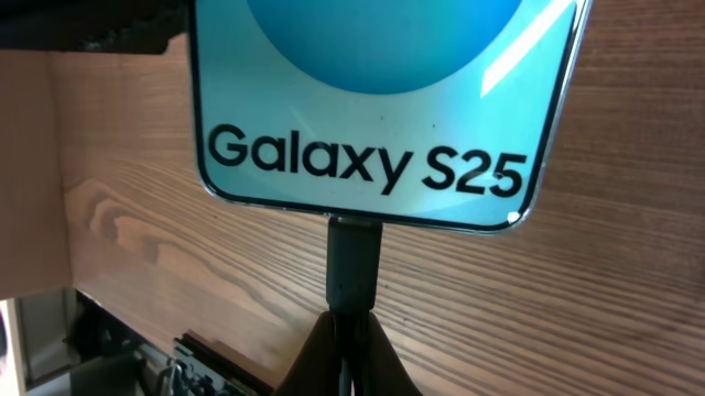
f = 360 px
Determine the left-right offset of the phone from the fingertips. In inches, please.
0.2 in to the right.
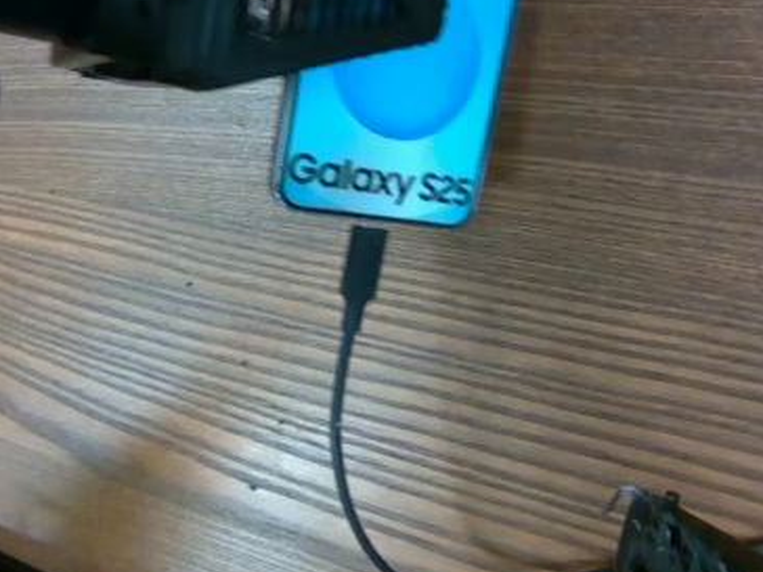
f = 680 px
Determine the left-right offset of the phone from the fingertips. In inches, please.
1.1 in to the right.
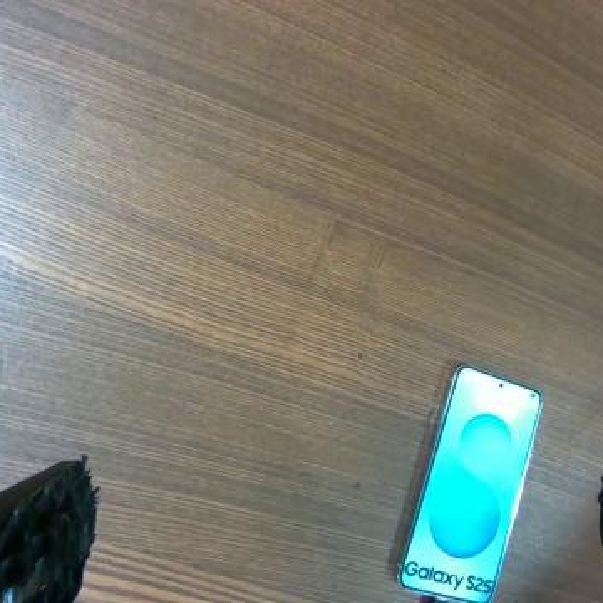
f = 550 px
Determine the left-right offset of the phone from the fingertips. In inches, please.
3.1 in to the right.
